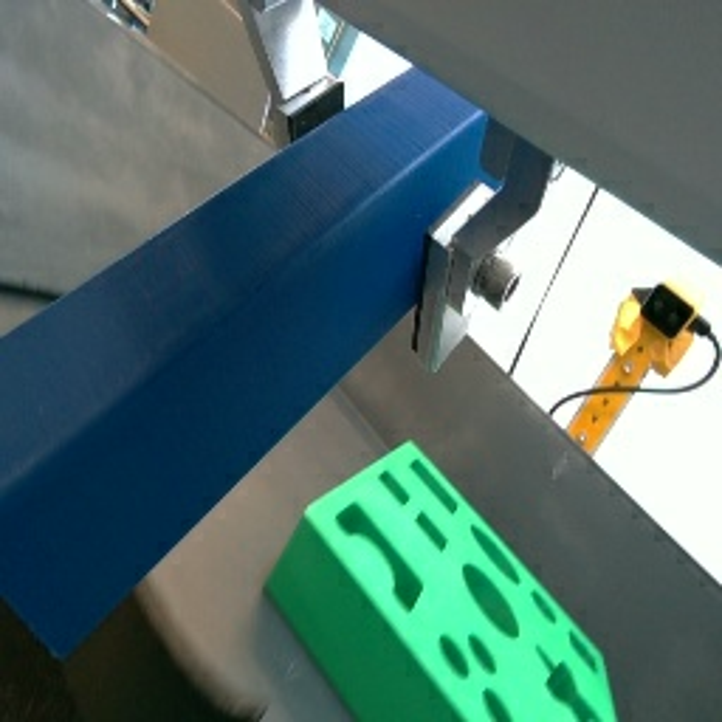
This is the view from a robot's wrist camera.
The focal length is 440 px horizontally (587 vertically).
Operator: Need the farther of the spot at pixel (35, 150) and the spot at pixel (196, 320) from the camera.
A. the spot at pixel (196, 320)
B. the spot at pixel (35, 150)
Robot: B
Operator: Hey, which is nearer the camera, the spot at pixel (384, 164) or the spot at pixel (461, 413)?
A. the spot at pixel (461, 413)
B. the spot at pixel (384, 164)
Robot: B
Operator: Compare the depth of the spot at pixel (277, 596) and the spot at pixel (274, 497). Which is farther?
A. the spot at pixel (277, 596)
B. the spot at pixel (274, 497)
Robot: B
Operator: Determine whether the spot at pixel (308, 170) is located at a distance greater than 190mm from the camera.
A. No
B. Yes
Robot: A
